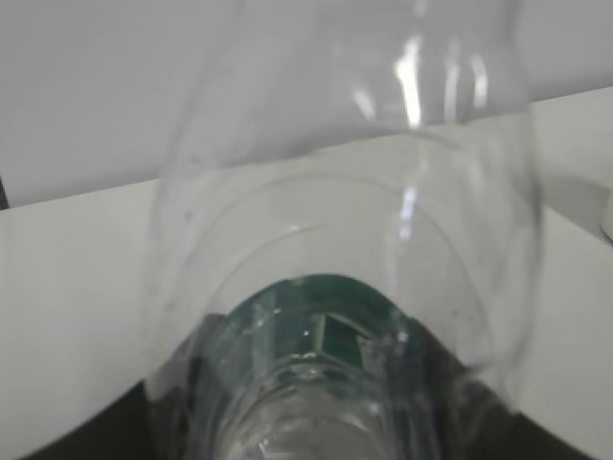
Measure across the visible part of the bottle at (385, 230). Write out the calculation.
Actual size ≈ 21.5 cm
Edges: (151, 230), (538, 230)
Size in the image = 538 − 151 = 387 px
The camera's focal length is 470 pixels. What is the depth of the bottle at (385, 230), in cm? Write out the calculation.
Depth = focal length × actual size ÷ size in the image = 470 × 21.5 ÷ 387 = 26.1 cm
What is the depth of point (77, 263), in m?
0.21
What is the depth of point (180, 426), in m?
0.08
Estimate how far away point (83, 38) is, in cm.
23.2
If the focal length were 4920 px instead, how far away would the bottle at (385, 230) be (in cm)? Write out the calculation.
Depth = focal length × actual size ÷ size in the image = 4920 × 21.5 ÷ 387 = 273.3 cm
